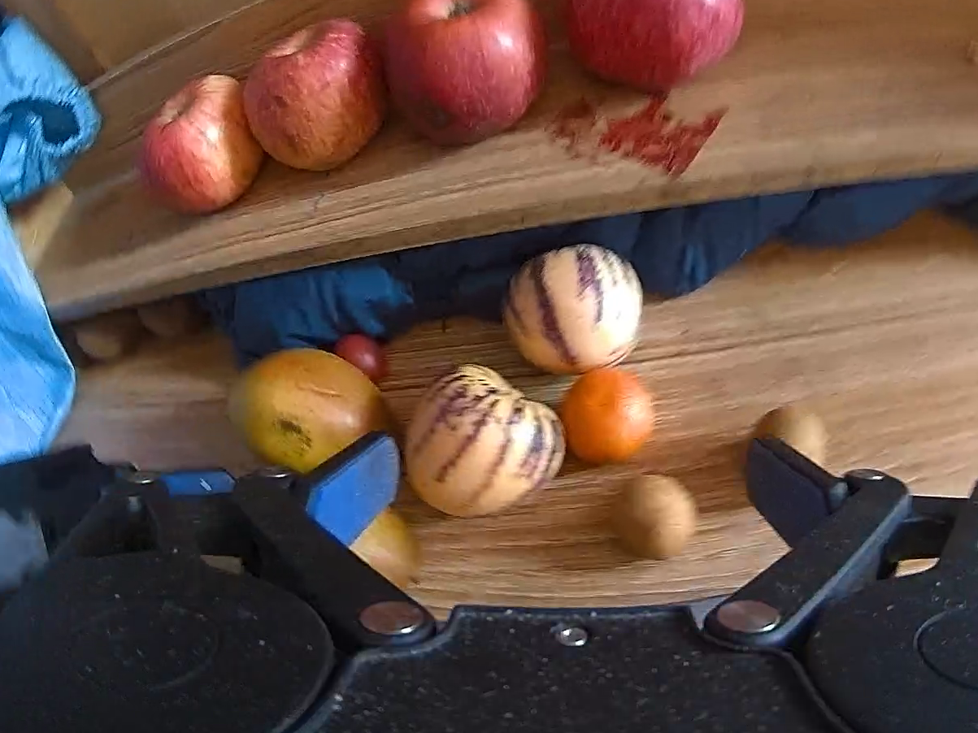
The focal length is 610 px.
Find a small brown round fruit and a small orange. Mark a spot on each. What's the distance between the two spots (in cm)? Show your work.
Small brown round fruit: pixel (652, 518), depth ≈ 18.2 cm
Small orange: pixel (606, 412), depth ≈ 20.4 cm
Gap across the image ≈ 3.4 cm
Depth gap = 20.4 - 18.2 = 2.2 cm
Straight-line distance = sqrt(gap across the image^2 + depth gap^2) = sqrt(3.4^2 + 2.2^2) = 4.0 cm
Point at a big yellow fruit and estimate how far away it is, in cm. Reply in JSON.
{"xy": [300, 405], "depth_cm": 20.3}
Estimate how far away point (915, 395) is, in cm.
20.4
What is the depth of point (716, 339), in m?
0.238
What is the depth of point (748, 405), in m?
0.219
